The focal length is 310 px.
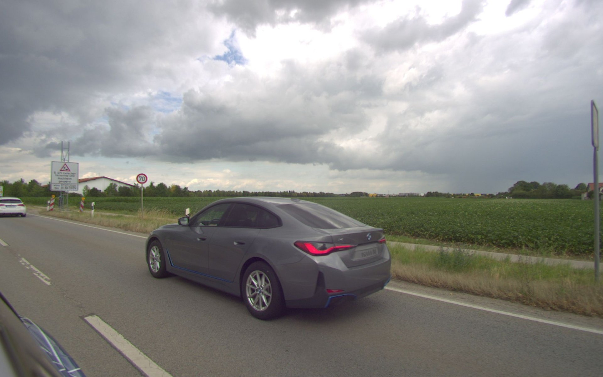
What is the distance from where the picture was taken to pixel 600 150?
503 cm

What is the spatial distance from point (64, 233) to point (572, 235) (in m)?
18.8

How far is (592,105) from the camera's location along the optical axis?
4.73 metres

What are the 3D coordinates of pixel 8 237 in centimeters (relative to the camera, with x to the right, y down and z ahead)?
(-1057, 178, 1146)

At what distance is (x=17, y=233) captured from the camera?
12.9 m

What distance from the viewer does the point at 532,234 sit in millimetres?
10849

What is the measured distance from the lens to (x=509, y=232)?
1145 cm

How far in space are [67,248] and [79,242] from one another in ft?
4.95

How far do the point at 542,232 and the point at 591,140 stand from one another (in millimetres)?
8922

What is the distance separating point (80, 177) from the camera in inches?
1129

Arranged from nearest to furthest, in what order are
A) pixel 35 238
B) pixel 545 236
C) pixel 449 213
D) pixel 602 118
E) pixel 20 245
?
pixel 602 118
pixel 20 245
pixel 545 236
pixel 35 238
pixel 449 213

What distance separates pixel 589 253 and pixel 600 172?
6587mm

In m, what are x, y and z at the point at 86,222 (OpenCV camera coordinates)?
(-12.13, 1.97, 18.08)

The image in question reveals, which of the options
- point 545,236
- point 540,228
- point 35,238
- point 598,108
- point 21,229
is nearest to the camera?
point 598,108

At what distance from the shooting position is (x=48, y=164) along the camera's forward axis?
27100 mm

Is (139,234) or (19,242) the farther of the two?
(139,234)

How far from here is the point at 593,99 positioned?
4.75m

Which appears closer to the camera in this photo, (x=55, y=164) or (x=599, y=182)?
(x=599, y=182)

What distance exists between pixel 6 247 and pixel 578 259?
655 inches

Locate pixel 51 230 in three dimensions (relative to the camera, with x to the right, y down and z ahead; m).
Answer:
(-11.30, 1.92, 14.44)

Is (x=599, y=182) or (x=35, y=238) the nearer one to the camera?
(x=599, y=182)

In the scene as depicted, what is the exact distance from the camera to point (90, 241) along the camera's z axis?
10.5 meters

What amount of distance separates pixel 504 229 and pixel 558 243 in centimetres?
197
